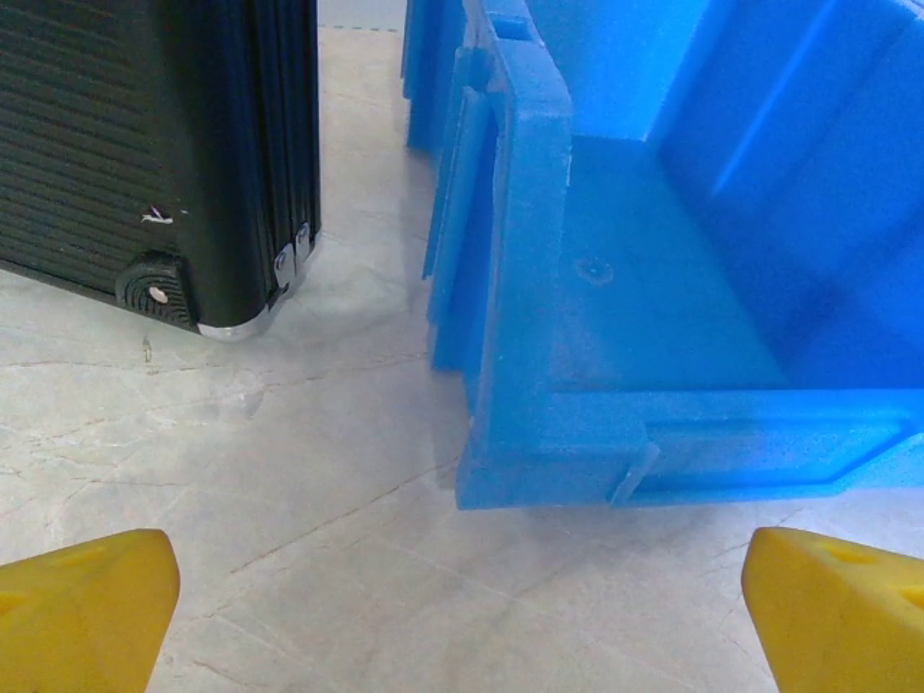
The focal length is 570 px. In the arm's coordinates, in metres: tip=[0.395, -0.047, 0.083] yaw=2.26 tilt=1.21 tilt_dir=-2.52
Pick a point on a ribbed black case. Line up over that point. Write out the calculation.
Ribbed black case: pixel (162, 198)
Spot straight below the gripper: (414, 664)
Gap right in the image ≈ -0.072 m
Gap up in the image ≈ 0.080 m
Image right, in the arm's axes = (cos(yaw), sin(yaw)) = (cos(2.26), sin(2.26)) = (-0.636, 0.772)
Image up, in the arm's axes = (-sin(yaw), cos(yaw)) = (-0.772, -0.636)
Move = gap right × image right + gap up × image up = -0.072 × (-0.636, 0.772) + 0.080 × (-0.772, -0.636) = (-0.016, -0.106) m
Goal = tip + move = (0.395, -0.047) + (-0.016, -0.106) = (0.379, -0.153) m
Length of the move = √((-0.016)² + (-0.106)²) = 0.107 m
Lined up before moving (within 0.02 m)? 0.107 ≥ 0.02, so no
